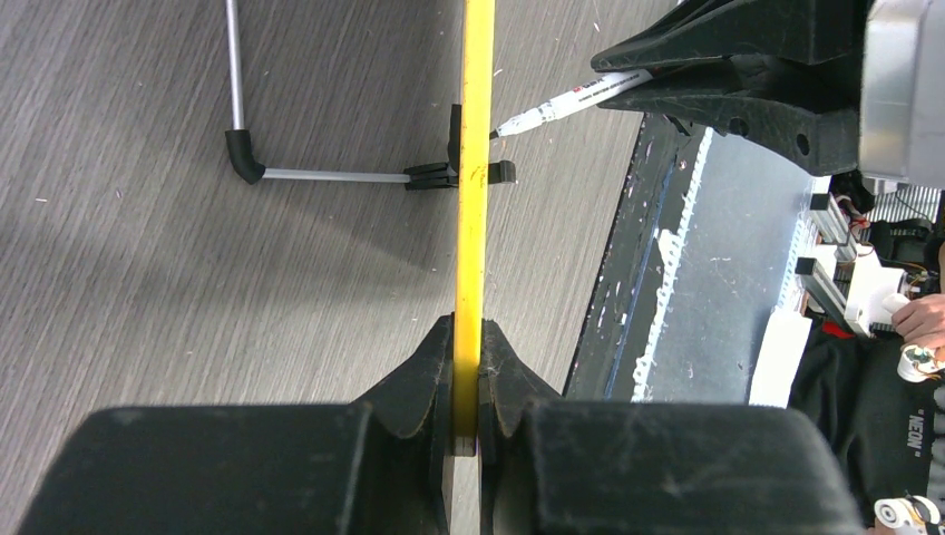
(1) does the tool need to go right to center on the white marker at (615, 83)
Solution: Yes.
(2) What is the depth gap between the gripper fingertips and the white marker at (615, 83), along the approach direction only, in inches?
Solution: 5.0
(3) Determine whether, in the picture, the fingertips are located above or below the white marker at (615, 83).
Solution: Below.
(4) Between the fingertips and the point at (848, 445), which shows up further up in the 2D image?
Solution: The fingertips.
